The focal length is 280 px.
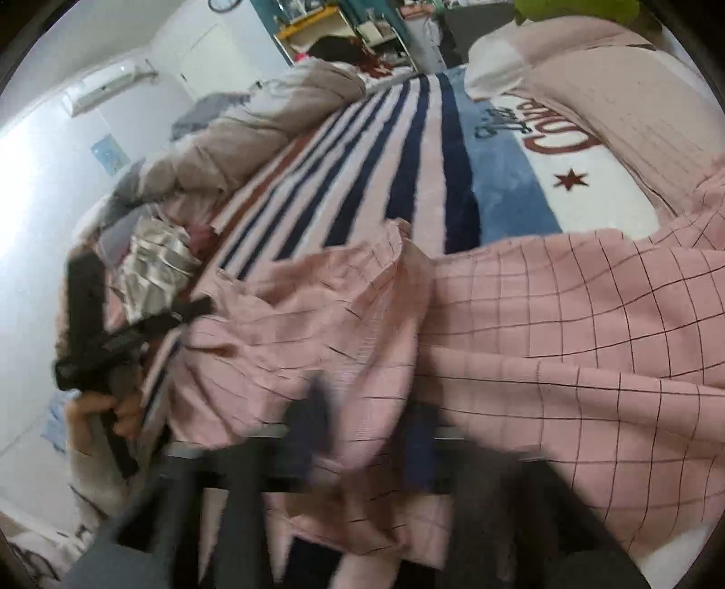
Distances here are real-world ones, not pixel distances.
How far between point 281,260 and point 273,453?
26.0 cm

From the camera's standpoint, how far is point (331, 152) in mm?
514

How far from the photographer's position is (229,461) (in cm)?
6.4

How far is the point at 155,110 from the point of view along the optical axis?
5.974 feet

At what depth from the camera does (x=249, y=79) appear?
2.077 metres

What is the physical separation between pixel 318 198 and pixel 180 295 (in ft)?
0.917

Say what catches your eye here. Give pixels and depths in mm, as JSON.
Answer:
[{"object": "pants", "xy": [543, 344], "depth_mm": 98}]

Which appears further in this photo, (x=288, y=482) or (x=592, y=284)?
(x=592, y=284)

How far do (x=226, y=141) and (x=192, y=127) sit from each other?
0.676 ft

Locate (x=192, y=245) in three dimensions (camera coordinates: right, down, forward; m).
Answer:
(-0.294, -0.112, 0.431)

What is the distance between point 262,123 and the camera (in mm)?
652

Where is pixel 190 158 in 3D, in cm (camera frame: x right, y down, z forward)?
(-42.5, -38.4, 54.6)

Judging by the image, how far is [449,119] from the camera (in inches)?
14.67

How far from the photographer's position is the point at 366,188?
0.325m

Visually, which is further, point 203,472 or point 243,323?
point 243,323

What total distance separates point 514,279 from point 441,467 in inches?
4.00

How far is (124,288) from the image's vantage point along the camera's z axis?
46.6cm

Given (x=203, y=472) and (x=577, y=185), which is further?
(x=577, y=185)
